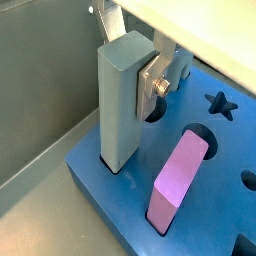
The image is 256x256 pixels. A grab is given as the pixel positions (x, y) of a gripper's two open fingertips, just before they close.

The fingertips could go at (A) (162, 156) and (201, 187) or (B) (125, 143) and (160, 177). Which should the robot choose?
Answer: A

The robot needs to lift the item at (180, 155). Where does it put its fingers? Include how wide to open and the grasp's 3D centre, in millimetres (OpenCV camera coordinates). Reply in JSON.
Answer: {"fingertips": [[153, 168], [195, 208]], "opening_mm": 43, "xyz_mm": [43, 40, 139]}

